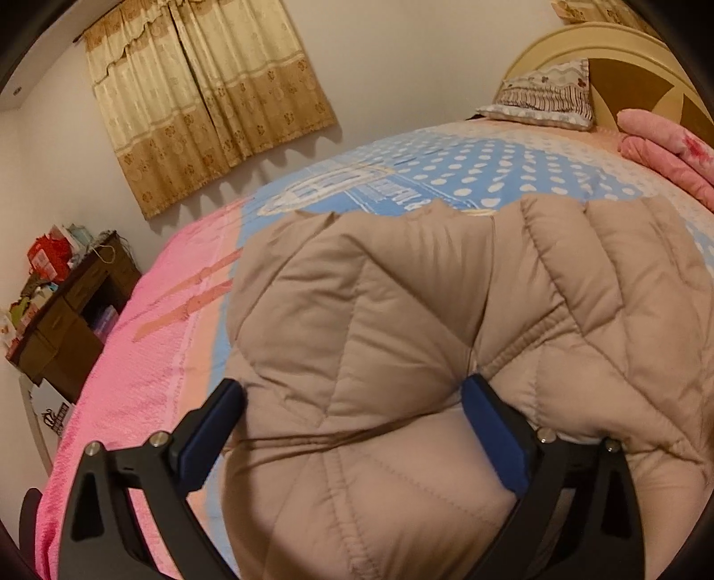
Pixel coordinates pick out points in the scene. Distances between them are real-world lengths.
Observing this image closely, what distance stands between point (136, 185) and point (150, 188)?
13.0 centimetres

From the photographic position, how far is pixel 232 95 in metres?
1.263

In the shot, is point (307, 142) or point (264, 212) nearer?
point (264, 212)

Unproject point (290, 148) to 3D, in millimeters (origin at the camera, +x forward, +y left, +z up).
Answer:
(1650, 401, 1073)

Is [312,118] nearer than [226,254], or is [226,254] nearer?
[226,254]

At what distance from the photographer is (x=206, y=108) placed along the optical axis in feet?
4.176

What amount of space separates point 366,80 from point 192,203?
152.6 cm

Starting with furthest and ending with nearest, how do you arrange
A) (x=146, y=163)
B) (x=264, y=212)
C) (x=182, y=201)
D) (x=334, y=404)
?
1. (x=182, y=201)
2. (x=146, y=163)
3. (x=264, y=212)
4. (x=334, y=404)

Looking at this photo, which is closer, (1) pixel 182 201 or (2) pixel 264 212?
(2) pixel 264 212

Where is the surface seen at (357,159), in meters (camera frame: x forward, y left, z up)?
(0.872, -0.032, 0.506)

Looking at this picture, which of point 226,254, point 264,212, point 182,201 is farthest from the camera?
point 182,201

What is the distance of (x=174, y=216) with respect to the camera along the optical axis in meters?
1.677

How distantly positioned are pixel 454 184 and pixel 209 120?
1.687 metres

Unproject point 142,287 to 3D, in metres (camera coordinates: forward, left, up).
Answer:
(0.685, 0.649, 0.048)

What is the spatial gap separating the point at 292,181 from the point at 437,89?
1574mm

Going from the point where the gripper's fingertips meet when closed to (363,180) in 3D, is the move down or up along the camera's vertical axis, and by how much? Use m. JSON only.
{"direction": "up", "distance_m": 0.361}

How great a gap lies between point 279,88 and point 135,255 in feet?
5.516

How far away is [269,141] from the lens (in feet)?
5.025

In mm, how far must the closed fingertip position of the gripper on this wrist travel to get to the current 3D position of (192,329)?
378

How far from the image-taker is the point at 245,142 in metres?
1.482

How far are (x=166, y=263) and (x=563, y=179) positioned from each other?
3.725 ft

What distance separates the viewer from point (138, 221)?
158.1 centimetres

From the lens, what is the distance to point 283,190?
0.878 m

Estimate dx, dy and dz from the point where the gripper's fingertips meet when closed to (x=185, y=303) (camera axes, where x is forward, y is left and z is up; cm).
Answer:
(36.4, 33.5, 3.5)

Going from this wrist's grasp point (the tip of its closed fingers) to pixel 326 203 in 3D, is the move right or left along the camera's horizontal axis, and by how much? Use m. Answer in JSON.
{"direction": "left", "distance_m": 0.052}

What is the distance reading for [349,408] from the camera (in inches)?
4.94

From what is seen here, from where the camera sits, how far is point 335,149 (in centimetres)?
172.6
